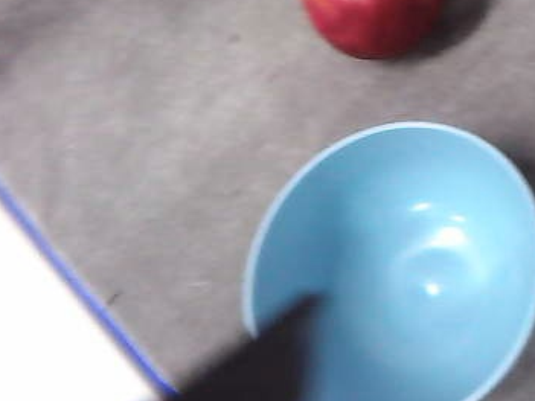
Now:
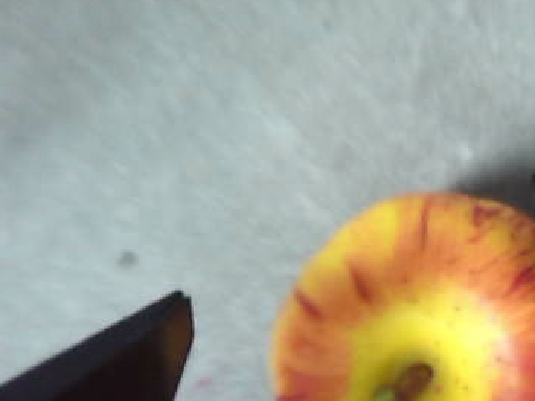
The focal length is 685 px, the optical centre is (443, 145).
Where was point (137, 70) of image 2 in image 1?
out of view
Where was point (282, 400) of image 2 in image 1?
out of view
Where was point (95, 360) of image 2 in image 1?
on the gripper
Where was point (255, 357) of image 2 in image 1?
[295, 57]
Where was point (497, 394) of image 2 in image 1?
out of view
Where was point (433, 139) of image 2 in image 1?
out of view
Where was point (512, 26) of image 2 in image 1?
out of view
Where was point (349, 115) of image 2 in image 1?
out of view
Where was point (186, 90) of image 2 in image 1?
out of view
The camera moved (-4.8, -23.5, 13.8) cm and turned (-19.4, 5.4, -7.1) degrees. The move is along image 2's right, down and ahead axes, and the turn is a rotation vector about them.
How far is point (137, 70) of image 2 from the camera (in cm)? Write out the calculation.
Match in image 1: out of view, so can't triangulate
Depth ~ 20.4 cm
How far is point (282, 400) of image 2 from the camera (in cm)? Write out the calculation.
Match in image 1: out of view, so can't triangulate
Depth ~ 12.7 cm
